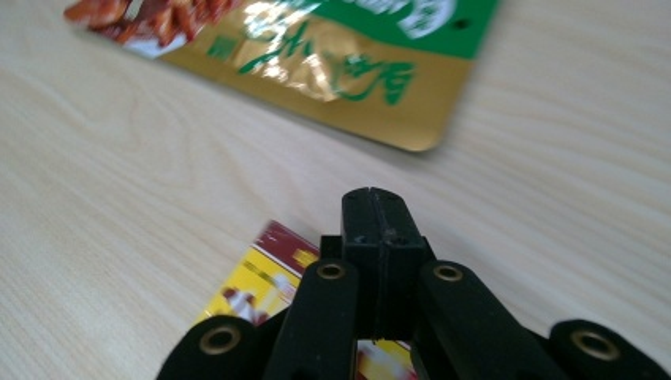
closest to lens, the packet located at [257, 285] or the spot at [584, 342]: the spot at [584, 342]
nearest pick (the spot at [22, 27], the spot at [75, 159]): the spot at [75, 159]
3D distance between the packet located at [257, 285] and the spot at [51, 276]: 9.0 cm
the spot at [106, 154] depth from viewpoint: 17.0 cm
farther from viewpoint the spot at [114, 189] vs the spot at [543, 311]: the spot at [114, 189]
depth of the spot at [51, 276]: 14.6 cm
